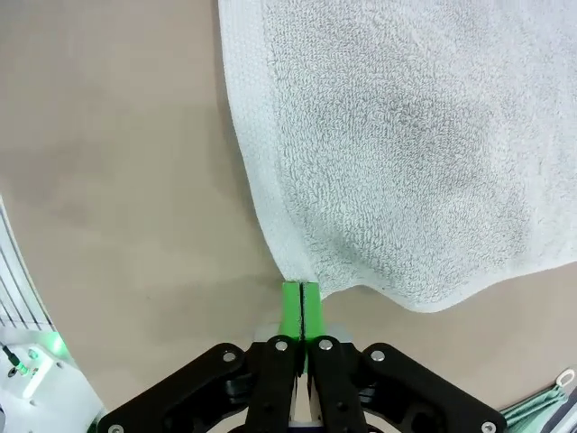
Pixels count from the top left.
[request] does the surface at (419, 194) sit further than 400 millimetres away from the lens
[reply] No
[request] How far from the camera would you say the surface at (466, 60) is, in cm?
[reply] 12.4 centimetres
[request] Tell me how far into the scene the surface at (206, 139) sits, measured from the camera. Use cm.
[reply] 13.3 centimetres
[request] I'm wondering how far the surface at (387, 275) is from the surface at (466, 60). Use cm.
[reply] 11.8 centimetres
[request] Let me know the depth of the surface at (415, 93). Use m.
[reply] 0.130 metres
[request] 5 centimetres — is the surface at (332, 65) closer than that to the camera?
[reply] No
